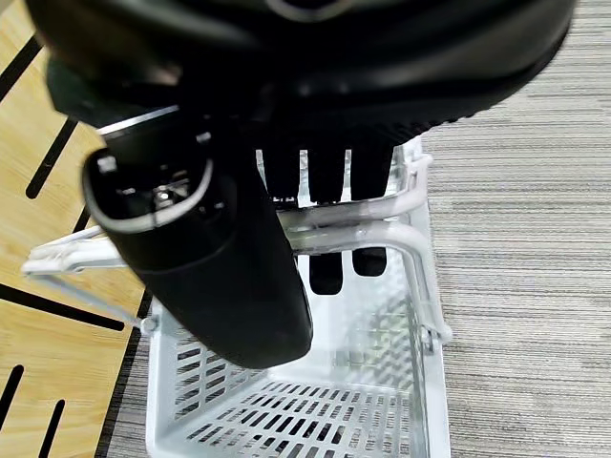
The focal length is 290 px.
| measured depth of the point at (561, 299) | 56.3 cm |
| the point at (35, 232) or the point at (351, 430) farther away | the point at (35, 232) |
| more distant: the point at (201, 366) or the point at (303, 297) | the point at (201, 366) |
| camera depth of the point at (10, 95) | 36.2 cm |
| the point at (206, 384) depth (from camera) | 31.2 cm |
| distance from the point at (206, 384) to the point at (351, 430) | 16.0 cm |
